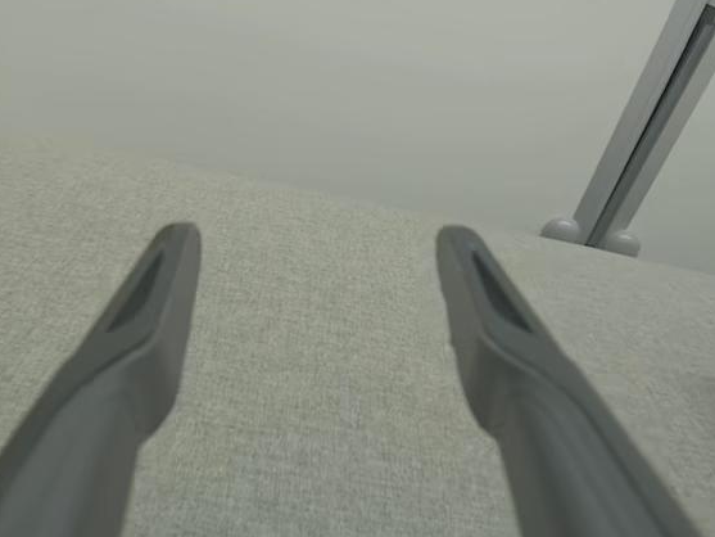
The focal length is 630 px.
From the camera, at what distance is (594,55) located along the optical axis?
0.59 metres

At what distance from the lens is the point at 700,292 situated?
1.272ft

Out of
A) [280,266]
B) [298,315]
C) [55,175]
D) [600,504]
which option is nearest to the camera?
[600,504]

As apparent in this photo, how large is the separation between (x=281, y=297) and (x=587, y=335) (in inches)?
5.88

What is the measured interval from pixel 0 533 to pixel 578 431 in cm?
5.9

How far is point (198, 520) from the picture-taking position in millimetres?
193

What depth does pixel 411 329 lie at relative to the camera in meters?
0.28

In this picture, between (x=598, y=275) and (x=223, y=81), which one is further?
(x=223, y=81)

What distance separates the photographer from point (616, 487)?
6.6 centimetres

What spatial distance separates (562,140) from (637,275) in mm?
296

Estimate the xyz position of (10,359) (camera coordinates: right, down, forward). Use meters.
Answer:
(-0.125, 0.033, 0.224)

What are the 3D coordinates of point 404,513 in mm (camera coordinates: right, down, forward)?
(15, 78, 209)

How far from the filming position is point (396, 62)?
1.993 feet

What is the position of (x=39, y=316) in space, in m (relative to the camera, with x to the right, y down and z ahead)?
(-0.124, 0.019, 0.243)

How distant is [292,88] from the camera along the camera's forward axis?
0.63 metres

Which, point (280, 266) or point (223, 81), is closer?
point (280, 266)

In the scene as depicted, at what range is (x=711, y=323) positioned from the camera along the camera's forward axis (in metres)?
0.35

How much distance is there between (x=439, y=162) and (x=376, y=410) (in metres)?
0.47

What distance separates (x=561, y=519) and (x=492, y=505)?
16.3 centimetres

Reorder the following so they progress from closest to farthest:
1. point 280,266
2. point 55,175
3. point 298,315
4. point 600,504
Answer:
1. point 600,504
2. point 298,315
3. point 280,266
4. point 55,175

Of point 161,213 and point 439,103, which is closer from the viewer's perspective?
point 161,213

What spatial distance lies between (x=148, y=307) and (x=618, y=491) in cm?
6.0

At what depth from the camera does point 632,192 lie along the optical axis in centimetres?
68.1
